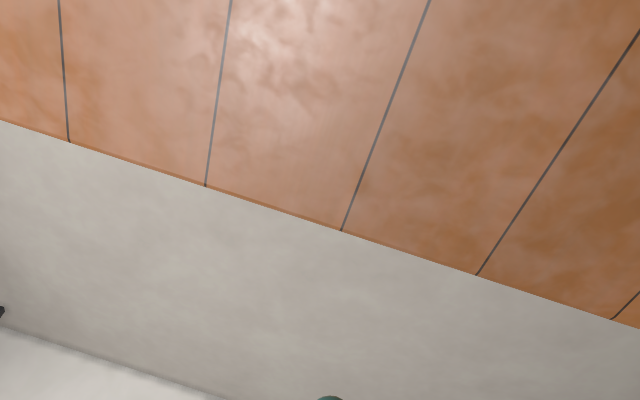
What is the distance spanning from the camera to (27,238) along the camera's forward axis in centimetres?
212.4

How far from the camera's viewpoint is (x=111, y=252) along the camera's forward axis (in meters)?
2.075

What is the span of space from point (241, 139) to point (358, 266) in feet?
4.479

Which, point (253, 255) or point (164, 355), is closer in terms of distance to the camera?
point (253, 255)

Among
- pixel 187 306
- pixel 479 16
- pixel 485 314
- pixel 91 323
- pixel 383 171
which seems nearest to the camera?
pixel 479 16

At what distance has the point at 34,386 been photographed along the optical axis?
2428 mm

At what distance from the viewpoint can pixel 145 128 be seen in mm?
546

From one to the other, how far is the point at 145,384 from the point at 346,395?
0.877m

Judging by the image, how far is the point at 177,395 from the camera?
8.343 ft

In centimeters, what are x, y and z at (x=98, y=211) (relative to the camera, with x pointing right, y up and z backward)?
(-73.0, -3.8, -194.7)

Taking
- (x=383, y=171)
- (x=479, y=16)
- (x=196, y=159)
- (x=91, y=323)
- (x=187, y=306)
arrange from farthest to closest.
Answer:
(x=91, y=323) → (x=187, y=306) → (x=196, y=159) → (x=383, y=171) → (x=479, y=16)

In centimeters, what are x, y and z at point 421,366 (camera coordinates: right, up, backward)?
(36.5, -59.9, -212.7)

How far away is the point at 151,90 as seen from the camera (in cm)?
51.6

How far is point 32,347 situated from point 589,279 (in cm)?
254.8

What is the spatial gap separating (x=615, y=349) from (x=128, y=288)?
1680 millimetres

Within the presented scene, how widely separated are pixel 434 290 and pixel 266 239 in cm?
55.2

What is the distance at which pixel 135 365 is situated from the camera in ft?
8.380

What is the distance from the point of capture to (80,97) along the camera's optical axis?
0.538 metres

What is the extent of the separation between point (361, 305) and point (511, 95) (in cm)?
158.8

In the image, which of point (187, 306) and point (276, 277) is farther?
point (187, 306)

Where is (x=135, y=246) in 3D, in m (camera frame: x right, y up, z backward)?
(-0.632, -0.159, -2.025)

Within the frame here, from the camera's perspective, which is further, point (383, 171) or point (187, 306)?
point (187, 306)

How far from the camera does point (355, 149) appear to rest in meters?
0.511
